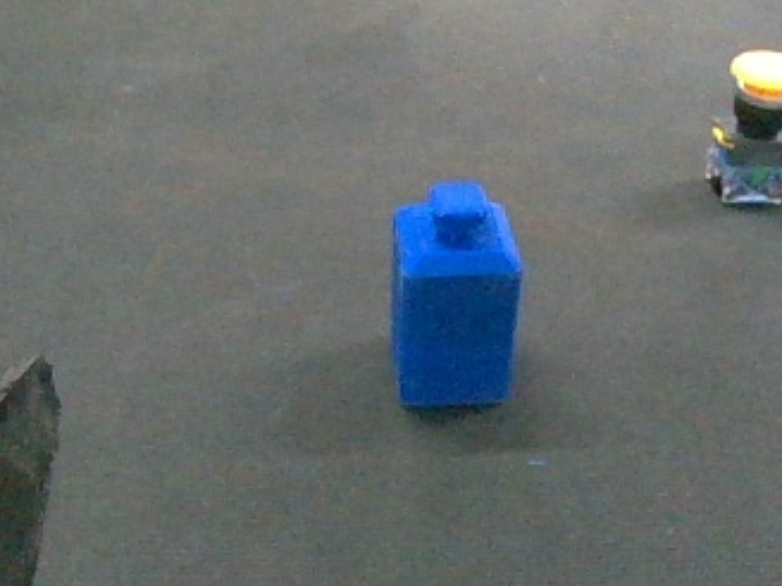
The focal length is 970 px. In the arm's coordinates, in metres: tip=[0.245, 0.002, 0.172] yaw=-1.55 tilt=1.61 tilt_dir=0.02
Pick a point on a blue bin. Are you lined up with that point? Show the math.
Blue bin: pixel (458, 272)
Spot straight below the gripper: below the picture
Offset right in the picture ≈ 0.029 m
Offset up in the picture ≈ 0.221 m
Picture right, in the arm's axes = (cos(yaw), sin(yaw)) = (cos(-1.55), sin(-1.55)) = (0.021, -1.000)
Picture up, in the arm's axes = (-sin(yaw), cos(yaw)) = (1.000, 0.021)
Move = offset right * picture right + offset up * picture up = 0.029 * (0.021, -1.000) + 0.221 * (1.000, 0.021) = (0.222, -0.024) m
Target = tip + move = (0.245, 0.002) + (0.222, -0.024) = (0.467, -0.022) m
Length of the move = sqrt(0.222^2 + (-0.024)^2) = 0.223 m
Lined up (within 0.02 m)? 0.223 >= 0.02, so no
